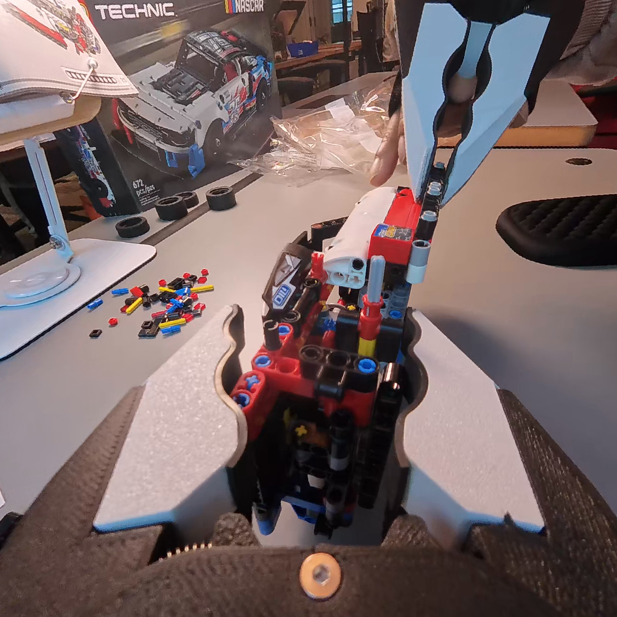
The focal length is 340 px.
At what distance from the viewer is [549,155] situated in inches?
23.13

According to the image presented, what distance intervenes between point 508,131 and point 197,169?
55.9cm

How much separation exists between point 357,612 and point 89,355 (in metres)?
0.325

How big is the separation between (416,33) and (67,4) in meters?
0.446

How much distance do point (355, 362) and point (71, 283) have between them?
0.409 m

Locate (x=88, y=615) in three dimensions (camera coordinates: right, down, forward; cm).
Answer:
(-3.0, 4.2, 4.4)

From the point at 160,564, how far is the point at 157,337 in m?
0.286

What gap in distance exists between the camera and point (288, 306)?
4.99 inches

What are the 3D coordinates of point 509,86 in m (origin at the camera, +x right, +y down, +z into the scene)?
(0.103, -0.111, 0.183)

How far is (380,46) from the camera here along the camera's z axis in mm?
2793

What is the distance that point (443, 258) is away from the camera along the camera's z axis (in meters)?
0.363

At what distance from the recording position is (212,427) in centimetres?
7.8

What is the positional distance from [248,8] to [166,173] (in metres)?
0.326

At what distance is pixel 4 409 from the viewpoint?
26.1 centimetres

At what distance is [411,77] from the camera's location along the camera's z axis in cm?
19.4

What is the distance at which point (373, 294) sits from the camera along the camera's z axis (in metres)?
0.116

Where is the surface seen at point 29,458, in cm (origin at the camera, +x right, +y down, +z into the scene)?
(-18.0, 10.0, 22.1)

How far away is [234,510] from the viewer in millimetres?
71
